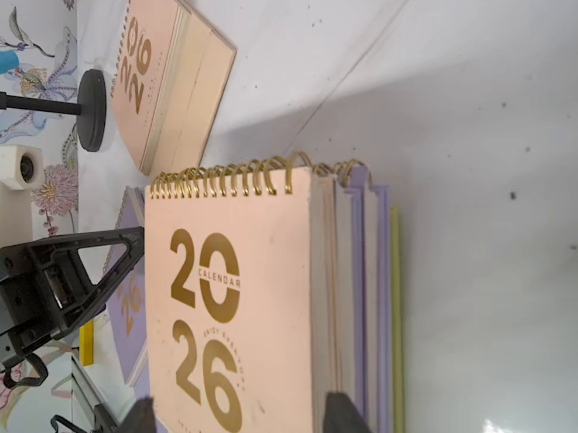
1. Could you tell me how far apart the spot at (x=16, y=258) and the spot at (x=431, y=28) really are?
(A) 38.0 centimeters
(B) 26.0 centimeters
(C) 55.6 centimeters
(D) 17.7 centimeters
B
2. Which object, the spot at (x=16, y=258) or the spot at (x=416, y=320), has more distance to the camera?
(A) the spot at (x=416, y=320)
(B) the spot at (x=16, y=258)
B
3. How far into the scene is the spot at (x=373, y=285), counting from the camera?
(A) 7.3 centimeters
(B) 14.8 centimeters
B
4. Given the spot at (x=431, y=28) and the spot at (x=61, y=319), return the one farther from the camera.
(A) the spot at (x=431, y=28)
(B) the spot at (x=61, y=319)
B
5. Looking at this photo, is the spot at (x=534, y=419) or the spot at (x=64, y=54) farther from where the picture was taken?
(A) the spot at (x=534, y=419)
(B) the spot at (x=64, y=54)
B
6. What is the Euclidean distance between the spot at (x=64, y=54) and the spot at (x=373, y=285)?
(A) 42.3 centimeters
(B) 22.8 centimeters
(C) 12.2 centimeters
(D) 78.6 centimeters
D
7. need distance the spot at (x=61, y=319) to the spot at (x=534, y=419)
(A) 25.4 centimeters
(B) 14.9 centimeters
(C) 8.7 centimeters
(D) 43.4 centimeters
A
